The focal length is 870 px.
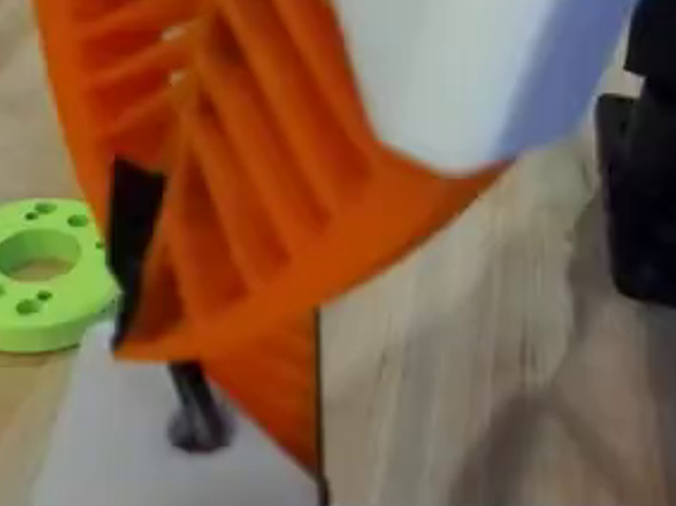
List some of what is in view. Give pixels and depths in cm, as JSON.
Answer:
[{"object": "small dark stub", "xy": [197, 411], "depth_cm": 15.4}]

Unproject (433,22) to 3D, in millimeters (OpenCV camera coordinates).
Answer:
(10, -25, 92)

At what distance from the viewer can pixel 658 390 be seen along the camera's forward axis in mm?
389

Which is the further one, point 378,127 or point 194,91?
point 194,91

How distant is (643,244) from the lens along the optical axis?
450 millimetres

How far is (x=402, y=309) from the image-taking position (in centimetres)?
41.2

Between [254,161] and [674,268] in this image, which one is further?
[674,268]

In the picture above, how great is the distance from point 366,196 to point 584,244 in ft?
1.240

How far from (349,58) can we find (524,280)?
34.8 centimetres

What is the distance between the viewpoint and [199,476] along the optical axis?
0.479 feet

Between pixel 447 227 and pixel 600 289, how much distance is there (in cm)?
8.3

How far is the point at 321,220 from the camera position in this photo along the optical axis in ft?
0.380

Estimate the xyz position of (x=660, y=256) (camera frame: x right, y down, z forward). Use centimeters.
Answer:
(16.2, 0.2, 44.3)

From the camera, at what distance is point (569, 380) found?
0.388m

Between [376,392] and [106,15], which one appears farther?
[376,392]

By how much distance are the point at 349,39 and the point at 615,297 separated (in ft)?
1.191

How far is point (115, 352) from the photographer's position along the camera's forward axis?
0.446ft

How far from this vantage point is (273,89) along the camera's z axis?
116 mm
